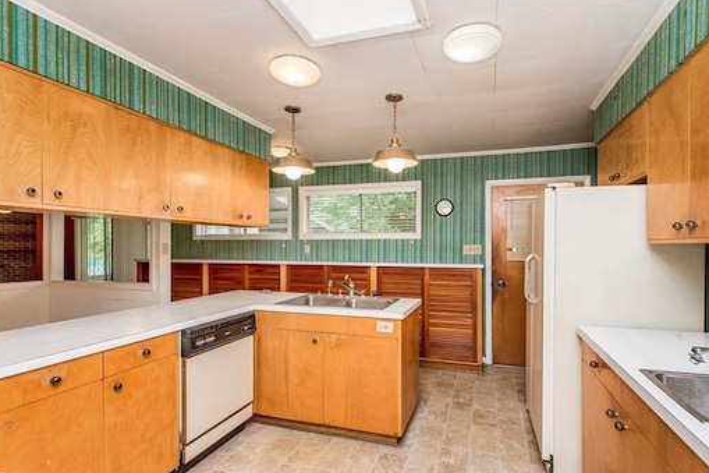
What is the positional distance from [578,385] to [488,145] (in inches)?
112

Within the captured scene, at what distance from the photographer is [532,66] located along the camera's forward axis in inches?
95.1

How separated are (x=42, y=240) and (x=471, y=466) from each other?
5.19m

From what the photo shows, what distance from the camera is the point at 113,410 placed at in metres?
1.78

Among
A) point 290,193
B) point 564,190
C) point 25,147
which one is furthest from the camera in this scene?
point 290,193

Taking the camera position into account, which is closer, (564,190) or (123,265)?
(564,190)

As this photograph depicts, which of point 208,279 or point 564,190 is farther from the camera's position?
point 208,279

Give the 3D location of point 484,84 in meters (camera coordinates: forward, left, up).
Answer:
(2.68, -0.92, 1.06)

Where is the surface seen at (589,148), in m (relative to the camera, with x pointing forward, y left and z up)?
(4.09, -2.58, 0.95)

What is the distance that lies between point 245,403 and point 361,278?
7.56 feet

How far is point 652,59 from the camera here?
1997mm

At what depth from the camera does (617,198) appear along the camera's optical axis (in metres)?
2.11

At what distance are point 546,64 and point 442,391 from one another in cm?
285

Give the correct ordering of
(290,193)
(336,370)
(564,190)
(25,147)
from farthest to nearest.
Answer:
(290,193) → (336,370) → (564,190) → (25,147)

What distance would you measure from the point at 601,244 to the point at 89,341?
2.73 m

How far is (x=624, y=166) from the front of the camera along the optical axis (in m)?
2.41

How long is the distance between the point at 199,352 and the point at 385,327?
1.19 metres

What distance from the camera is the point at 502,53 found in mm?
2278

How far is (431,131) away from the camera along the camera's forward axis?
3764 mm

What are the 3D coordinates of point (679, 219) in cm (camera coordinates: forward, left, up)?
(168, -149, 7)

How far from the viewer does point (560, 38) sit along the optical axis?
2108 mm

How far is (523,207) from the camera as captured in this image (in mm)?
4289

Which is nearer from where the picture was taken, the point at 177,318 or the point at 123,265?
the point at 177,318
